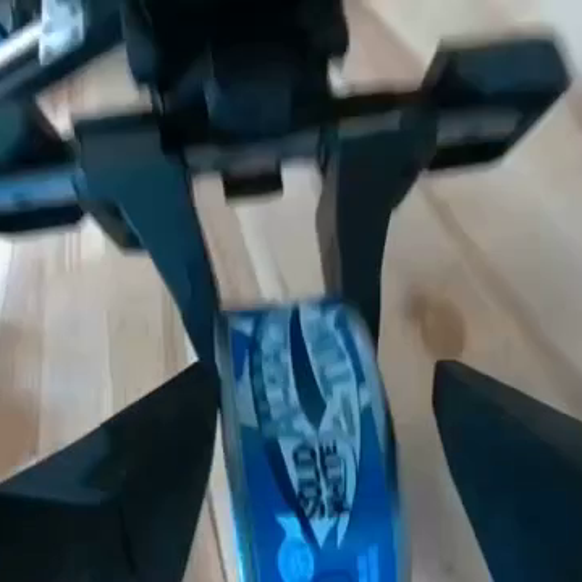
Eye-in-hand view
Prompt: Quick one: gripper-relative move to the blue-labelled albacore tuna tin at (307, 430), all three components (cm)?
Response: It needs 1cm to the left, 0cm down and 1cm back.

